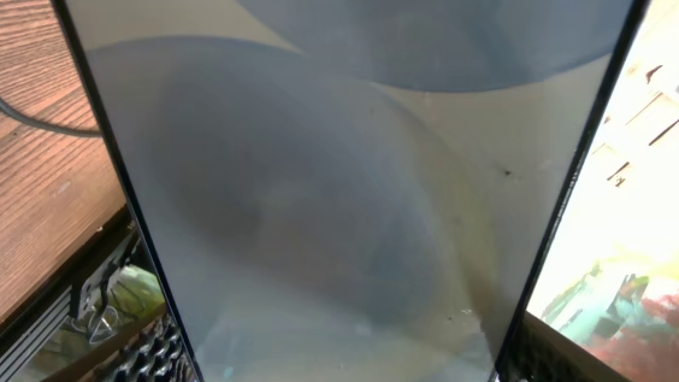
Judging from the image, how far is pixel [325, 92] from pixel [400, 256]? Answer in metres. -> 0.035
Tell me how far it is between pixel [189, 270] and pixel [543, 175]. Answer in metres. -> 0.070
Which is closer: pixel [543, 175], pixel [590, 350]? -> pixel [543, 175]
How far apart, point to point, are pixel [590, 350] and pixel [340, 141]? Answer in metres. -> 1.672
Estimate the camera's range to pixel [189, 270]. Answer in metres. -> 0.081
